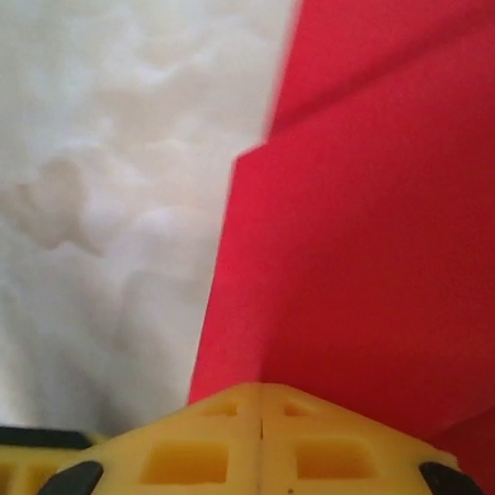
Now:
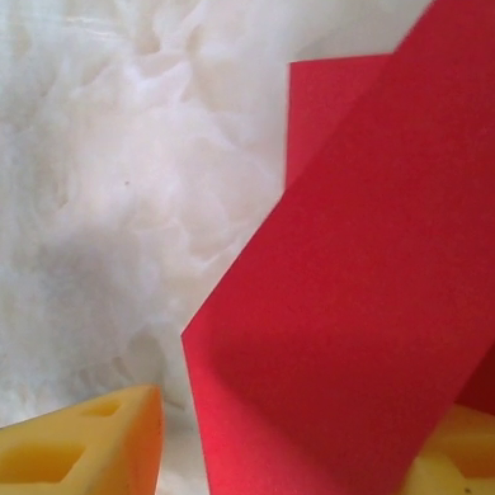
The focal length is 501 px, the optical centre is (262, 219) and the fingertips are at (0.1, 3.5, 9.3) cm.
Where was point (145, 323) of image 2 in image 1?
[65, 146]
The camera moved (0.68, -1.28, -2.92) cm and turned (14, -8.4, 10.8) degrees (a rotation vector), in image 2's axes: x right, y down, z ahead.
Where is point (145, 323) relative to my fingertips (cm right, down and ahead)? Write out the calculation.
Match in image 1: (65, 146)
Lens distortion: small
Without the rotation = (65, 146) rotated by (-14, 8.4, -10.8) degrees = (147, 299)
Disparity in y = 299 − 323 = -24 px
Pixels from centre = 299 − 219 = 80 px
Depth = (focal length × move down − pixels from centre × move ahead) ÷ disparity = (501 × (-1.28) − 80 × (-2.92)) ÷ (-24) = (-641.28 − (-233.6)) ÷ (-24) = -407.68 ÷ (-24) = 17.0 cm
Right of the camera = (x − centre x) × depth ÷ focal length = (145 − 262) × 17.0 ÷ 501 = -4.0 cm
Down from the camera = (y − centre y) × depth ÷ focal length = (323 − 219) × 17.0 ÷ 501 = 3.5 cm
From the fingertips = (right, down, depth) − fingertips = (-4.0, 3.5, 17.0) − (0.1, 3.5, 9.3) = (-4.1, 0.0, 7.7) cm
Is that point where the fingertips would close? no
